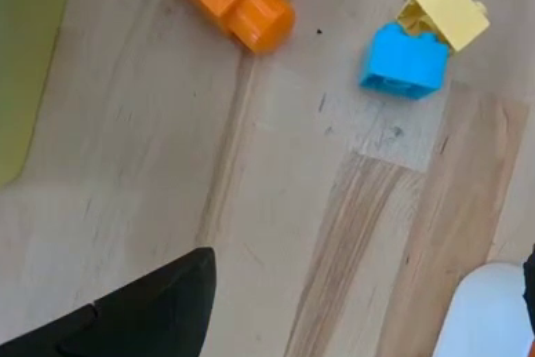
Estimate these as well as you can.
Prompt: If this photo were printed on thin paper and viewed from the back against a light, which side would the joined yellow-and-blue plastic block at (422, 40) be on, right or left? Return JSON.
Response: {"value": "left"}

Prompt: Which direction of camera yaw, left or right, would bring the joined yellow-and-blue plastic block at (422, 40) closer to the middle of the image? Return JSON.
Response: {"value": "right"}

